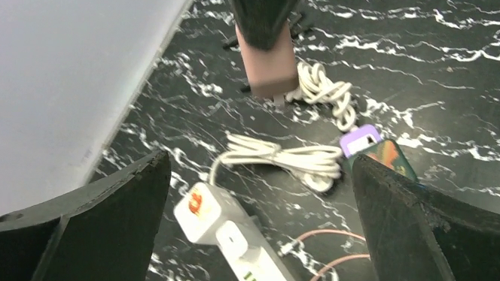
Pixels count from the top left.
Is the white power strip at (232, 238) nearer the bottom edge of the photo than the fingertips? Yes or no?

yes

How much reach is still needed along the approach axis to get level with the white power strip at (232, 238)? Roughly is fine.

2 inches

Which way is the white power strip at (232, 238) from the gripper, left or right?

left

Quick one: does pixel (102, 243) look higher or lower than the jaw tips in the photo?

lower

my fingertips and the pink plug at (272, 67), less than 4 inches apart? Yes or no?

yes

